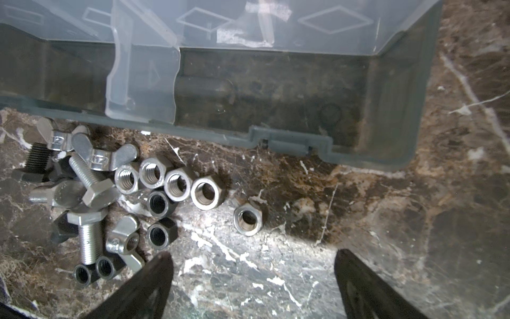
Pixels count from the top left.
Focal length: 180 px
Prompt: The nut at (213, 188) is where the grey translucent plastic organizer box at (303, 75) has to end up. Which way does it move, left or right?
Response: left

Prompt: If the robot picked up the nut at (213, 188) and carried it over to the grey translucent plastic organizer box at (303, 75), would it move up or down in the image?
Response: up

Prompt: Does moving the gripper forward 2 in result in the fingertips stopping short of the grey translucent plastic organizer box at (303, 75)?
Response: yes

